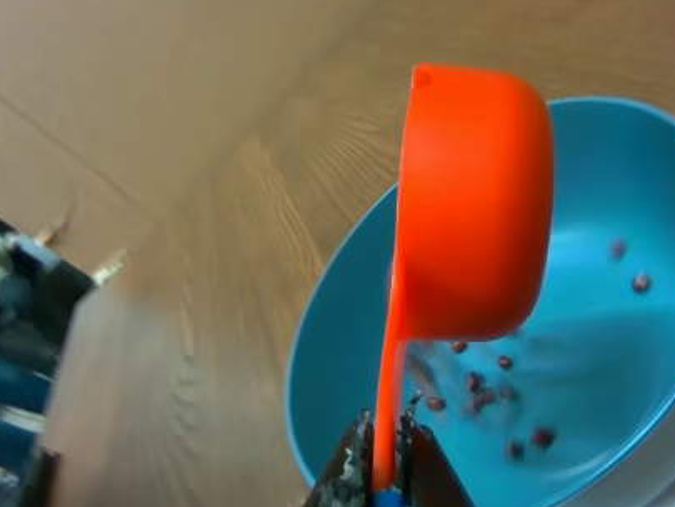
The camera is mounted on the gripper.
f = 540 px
- sensor-to-point at (292, 202) distance: 608 millimeters.
- sensor-to-point at (247, 54) distance: 881 millimeters.
- sensor-to-point at (149, 110) distance: 905 millimeters.
- sensor-to-point at (195, 202) distance: 870 millimeters.
- sensor-to-point at (477, 387) distance: 237 millimeters.
